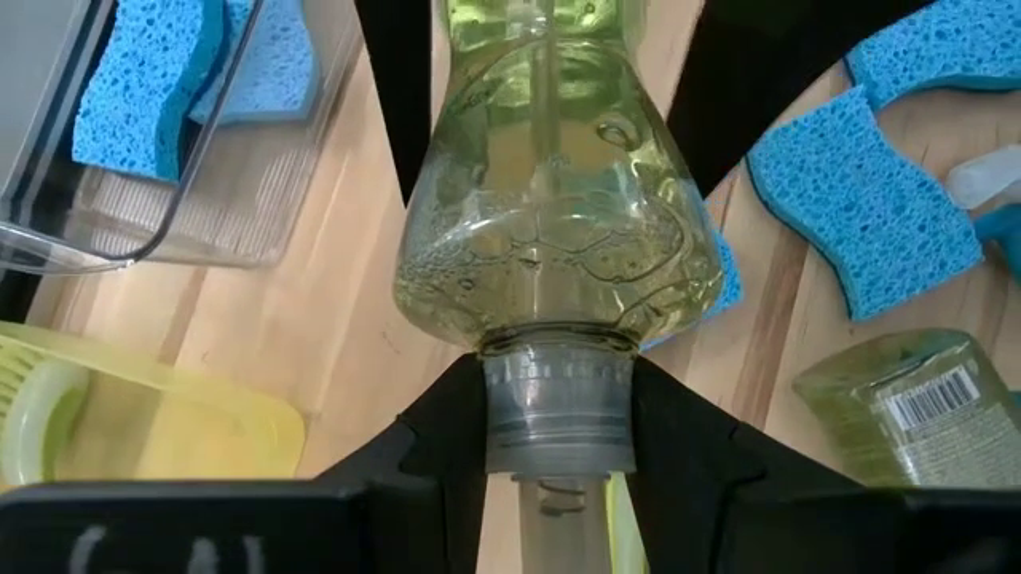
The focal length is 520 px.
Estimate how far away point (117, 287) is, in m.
0.297
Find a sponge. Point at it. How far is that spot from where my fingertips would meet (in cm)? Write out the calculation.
Where the fingertips would meet: at (561, 381), depth ≈ 11.0 cm
Sponge: at (870, 208), depth ≈ 25.7 cm
Ahead = object depth − fingertip depth = 25.7 − 11.0 = 14.7 cm
Right of the fingertips ≈ 16.9 cm
Down from the fingertips ≈ -6.1 cm
Total distance = √(ahead² + right² + down²) = √(14.7² + 16.9² + (-6.1)²) = 23.2 cm
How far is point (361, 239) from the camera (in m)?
0.292
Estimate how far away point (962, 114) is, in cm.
27.5
